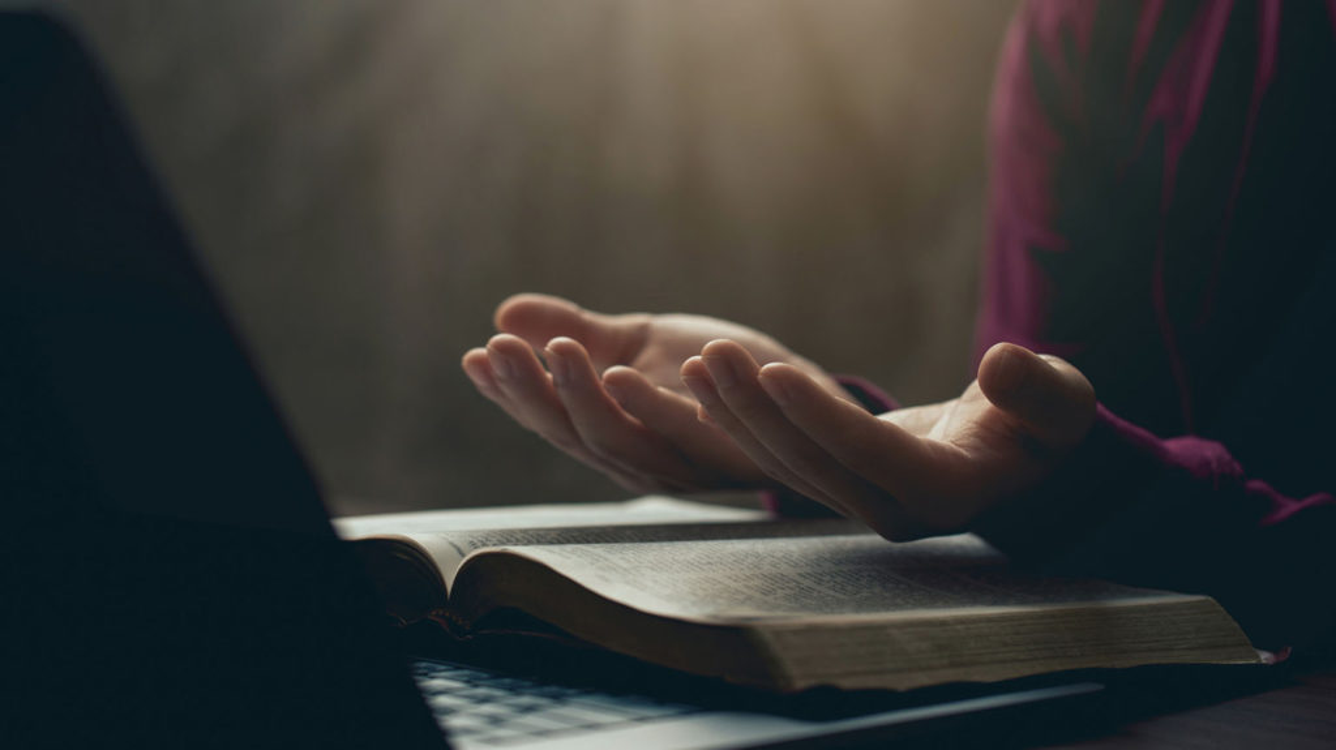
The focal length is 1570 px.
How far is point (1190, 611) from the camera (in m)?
0.59
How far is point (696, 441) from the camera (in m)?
0.75
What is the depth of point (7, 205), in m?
0.43
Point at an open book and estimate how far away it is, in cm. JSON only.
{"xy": [776, 598], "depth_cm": 53.0}
